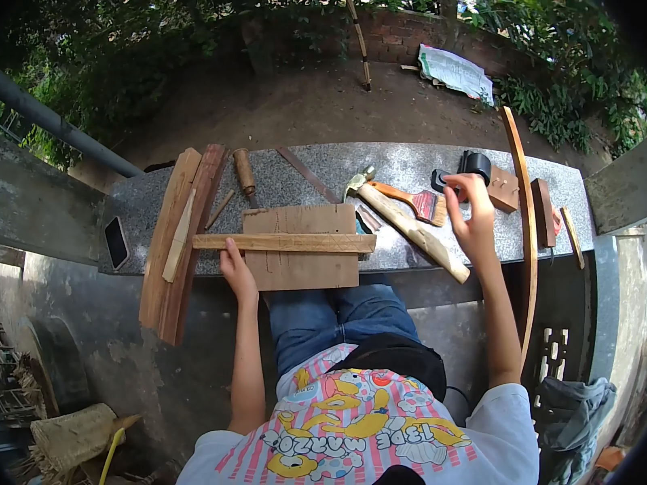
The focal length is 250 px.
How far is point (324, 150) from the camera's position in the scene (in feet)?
1.805

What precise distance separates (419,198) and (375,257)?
0.529 ft

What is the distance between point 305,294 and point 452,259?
0.343 m

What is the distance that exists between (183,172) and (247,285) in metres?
0.329

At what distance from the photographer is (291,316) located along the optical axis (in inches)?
22.14

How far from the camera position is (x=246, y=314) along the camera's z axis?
425 mm

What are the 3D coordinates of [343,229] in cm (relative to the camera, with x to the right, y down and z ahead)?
(3.8, -2.5, 46.5)

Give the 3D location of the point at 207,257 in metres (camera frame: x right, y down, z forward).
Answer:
(-0.259, 0.032, 0.510)

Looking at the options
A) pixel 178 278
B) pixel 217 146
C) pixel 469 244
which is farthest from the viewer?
pixel 217 146

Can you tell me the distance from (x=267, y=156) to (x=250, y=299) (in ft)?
1.101

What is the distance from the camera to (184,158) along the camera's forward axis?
51.8 cm

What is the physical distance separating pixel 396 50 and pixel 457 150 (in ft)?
6.381

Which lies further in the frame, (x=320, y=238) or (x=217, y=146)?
(x=217, y=146)

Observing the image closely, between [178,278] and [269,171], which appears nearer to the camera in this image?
[178,278]

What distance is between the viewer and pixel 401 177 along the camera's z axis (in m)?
0.526

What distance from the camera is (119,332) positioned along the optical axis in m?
1.074

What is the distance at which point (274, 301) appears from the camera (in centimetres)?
59.3

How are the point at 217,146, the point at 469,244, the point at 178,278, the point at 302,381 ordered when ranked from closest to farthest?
the point at 469,244 → the point at 302,381 → the point at 178,278 → the point at 217,146

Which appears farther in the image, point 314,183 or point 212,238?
point 314,183

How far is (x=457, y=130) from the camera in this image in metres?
1.700

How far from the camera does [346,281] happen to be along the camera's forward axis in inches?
18.66

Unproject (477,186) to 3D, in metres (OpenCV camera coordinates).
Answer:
(0.209, -0.075, 0.282)

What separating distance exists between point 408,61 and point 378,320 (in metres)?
2.331
